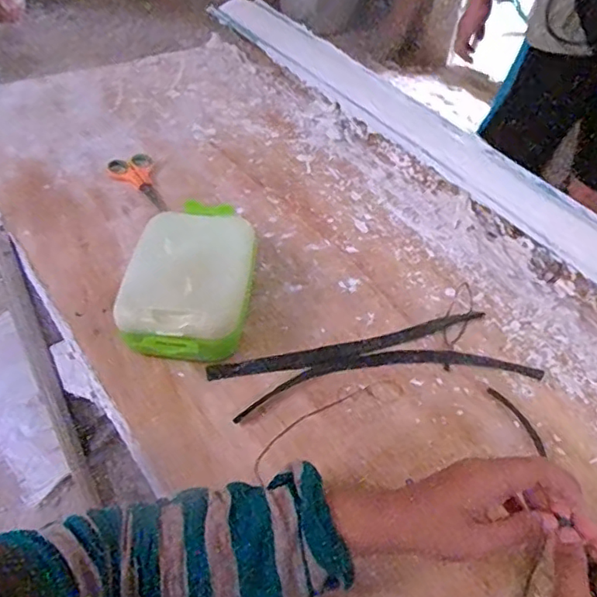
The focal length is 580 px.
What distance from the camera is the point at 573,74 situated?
1128 millimetres

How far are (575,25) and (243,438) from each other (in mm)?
1016

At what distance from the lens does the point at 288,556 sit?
1.288ft

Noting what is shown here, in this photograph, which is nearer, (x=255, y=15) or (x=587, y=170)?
(x=255, y=15)

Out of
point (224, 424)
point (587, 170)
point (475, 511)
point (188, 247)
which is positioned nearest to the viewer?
point (475, 511)

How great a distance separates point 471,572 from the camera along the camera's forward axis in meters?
0.445

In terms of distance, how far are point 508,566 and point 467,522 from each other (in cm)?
10.7

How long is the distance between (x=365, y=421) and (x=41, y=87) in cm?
71.6

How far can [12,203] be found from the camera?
68.8 cm

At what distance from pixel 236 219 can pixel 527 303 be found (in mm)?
339

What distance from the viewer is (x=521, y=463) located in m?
0.379

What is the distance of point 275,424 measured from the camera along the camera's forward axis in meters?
0.514

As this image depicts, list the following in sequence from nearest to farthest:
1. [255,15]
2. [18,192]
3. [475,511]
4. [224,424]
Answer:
[475,511] < [224,424] < [18,192] < [255,15]

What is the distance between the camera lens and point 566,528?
382 mm

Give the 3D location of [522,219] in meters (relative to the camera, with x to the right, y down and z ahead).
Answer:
(0.273, -0.096, 0.700)

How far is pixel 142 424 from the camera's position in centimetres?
50.7

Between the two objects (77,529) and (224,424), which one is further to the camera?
(224,424)

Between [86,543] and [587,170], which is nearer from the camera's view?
[86,543]

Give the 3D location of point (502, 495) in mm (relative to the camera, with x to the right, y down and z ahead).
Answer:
(133, 129, 376)

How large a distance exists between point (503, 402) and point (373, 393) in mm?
127

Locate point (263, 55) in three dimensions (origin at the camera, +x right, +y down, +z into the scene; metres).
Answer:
(-0.060, -0.423, 1.002)

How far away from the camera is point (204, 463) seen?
1.585ft

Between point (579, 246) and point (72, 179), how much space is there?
61.6 cm
